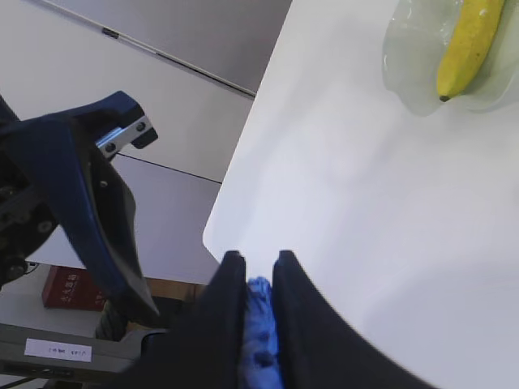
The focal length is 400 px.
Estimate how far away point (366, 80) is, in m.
0.602
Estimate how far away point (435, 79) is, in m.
0.468
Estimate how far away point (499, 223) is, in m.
0.385
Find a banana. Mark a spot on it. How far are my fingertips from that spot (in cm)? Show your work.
Where the fingertips would meet: pixel (257, 262), depth ≈ 12.1 cm
Banana: pixel (466, 41), depth ≈ 43.4 cm
Ahead = object depth - fingertip depth = 43.4 - 12.1 = 31.3 cm
Right of the fingertips ≈ 22.3 cm
Down from the fingertips ≈ -17.4 cm
Distance = √(ahead² + right² + down²) = √(31.3² + 22.3² + (-17.4)²) = 42.2 cm
